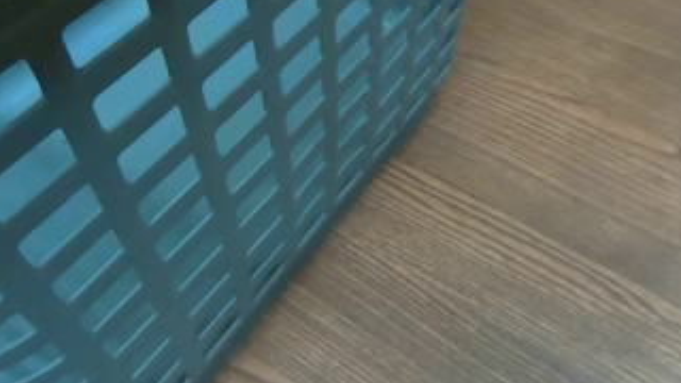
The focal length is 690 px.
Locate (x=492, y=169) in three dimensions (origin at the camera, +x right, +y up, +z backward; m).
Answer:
(0.102, 0.015, -0.456)

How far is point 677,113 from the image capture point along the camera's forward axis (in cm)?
47.6

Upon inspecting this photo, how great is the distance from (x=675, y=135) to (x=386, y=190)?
0.21m

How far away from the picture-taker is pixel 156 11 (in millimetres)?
206

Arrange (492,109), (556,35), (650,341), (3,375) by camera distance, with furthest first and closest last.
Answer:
(556,35), (492,109), (650,341), (3,375)

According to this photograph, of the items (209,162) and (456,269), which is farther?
(456,269)

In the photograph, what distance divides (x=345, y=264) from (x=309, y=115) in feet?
0.44

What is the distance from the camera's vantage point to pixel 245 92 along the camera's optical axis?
263 mm

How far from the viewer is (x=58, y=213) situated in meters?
0.23

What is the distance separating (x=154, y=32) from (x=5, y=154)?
51 millimetres

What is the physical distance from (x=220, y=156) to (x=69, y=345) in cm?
8.2

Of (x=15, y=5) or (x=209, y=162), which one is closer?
(x=15, y=5)

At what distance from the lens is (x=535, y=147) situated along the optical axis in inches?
18.31

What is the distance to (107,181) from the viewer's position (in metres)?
0.23

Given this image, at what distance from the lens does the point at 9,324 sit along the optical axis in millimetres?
238

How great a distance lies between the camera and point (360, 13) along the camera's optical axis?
0.33 meters

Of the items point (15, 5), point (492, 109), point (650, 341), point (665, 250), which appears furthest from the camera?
point (492, 109)

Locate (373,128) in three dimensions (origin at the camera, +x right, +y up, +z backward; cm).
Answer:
(1.9, 3.3, -38.3)

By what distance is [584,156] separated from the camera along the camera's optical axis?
45.7 cm

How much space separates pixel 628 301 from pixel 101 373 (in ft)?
0.92

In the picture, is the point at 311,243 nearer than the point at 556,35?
Yes

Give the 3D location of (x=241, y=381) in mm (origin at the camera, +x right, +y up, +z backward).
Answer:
(-52, -102, -379)

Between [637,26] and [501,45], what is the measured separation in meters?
0.12
